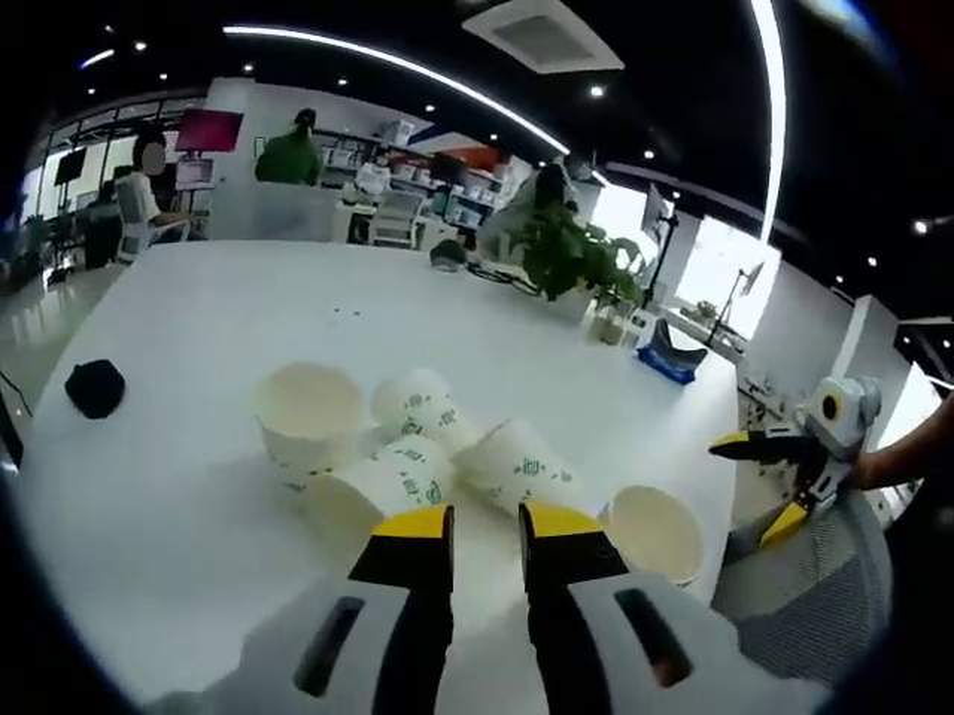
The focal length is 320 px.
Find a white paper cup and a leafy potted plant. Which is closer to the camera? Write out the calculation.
White paper cup: pixel (412, 402), depth ≈ 23.8 cm
Leafy potted plant: pixel (568, 256), depth ≈ 72.8 cm
Depths: 23.8 < 72.8
Closer to the camera: white paper cup
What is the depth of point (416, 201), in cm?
276.4
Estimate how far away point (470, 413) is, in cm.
35.3
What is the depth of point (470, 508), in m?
0.232
